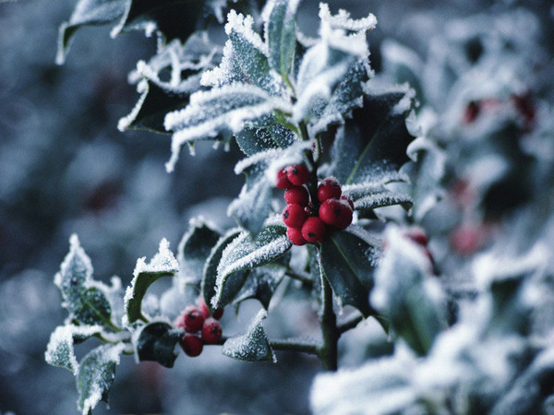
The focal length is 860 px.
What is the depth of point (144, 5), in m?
0.26
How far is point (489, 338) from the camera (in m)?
0.18
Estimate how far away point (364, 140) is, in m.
0.26
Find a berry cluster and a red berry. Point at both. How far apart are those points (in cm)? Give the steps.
Berry cluster: at (309, 210), depth ≈ 23.0 cm
Red berry: at (336, 213), depth ≈ 22.2 cm
Gap across the image ≈ 0.7 cm
Depth gap = 23.0 - 22.2 = 0.8 cm
Distance = √(gap across the image² + depth gap²) = √(0.7² + 0.8²) = 1.1 cm
